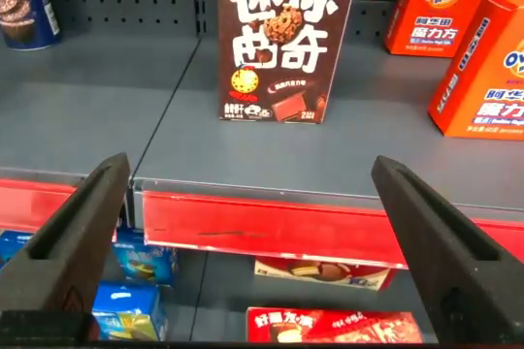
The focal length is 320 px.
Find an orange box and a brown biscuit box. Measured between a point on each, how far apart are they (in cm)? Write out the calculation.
Orange box: pixel (487, 101), depth ≈ 24.7 cm
Brown biscuit box: pixel (280, 34), depth ≈ 23.5 cm
Offset in the image plane ≈ 17.2 cm
Depth offset = 24.7 - 23.5 = 1.2 cm
Distance = sqrt(offset in the image plane^2 + depth offset^2) = sqrt(17.2^2 + 1.2^2) = 17.2 cm
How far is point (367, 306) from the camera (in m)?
0.596
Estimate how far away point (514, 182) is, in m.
0.228
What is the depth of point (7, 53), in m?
0.409
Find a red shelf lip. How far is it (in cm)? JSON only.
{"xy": [254, 227], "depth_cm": 22.4}
